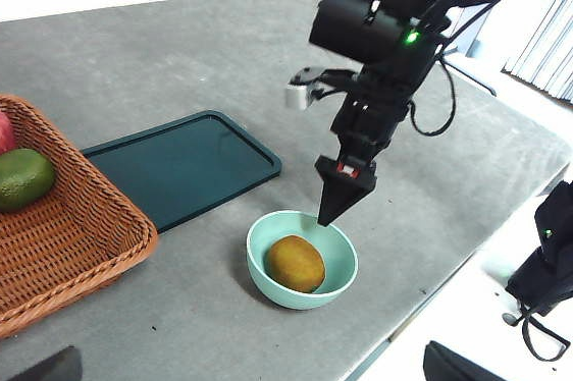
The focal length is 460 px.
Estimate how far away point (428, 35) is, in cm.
39.9
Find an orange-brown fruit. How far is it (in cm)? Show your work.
Pixel: (297, 263)
Edges: (274, 243), (317, 286)
Apparent span = √((317 − 274)² + (286 − 243)²) = 61 px
Actual span ≈ 6.6 cm
Depth = focal length × actual span / apparent span = 460 × 6.6 / 61 = 49.8 cm
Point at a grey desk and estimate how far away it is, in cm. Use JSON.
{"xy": [197, 337], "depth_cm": 44.7}
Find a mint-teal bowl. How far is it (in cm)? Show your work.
Pixel: (262, 267)
Edges: (247, 260), (357, 260)
Apparent span = 357 − 247 = 110 px
Actual span ≈ 11.9 cm
Depth = focal length × actual span / apparent span = 460 × 11.9 / 110 = 49.8 cm
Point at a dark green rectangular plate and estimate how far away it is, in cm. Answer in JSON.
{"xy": [180, 164], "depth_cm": 61.4}
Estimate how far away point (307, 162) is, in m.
0.683
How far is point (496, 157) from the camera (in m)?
0.815
